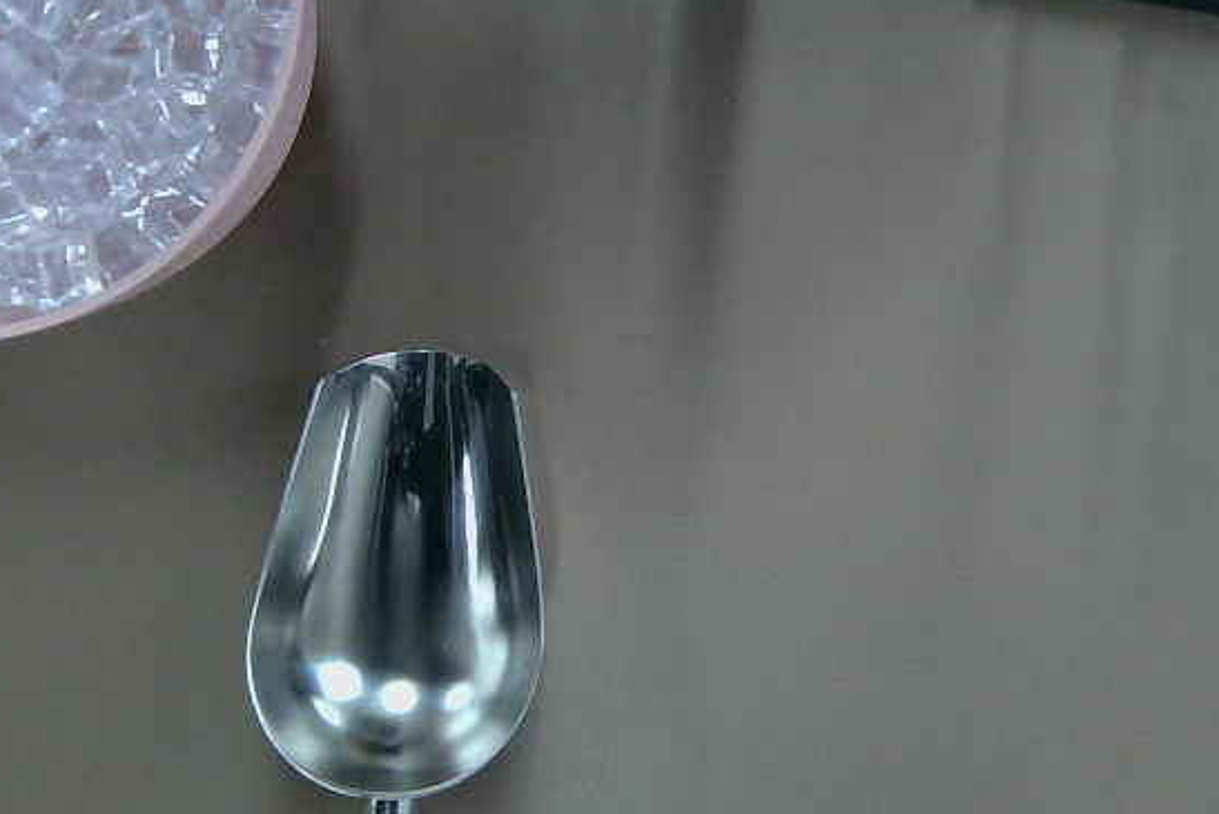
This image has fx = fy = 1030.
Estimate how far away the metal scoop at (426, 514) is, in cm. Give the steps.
True size ≈ 14.9 cm
Edge pixels: (357, 795), (465, 360)
Apparent size = √((465 − 357)² + (795 − 360)²) = 448 px
Distance = focal length × true size / apparent size = 1030 × 14.9 / 448 = 34.3 cm
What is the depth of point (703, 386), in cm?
38.5
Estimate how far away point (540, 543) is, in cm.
38.5
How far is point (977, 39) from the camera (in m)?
0.387
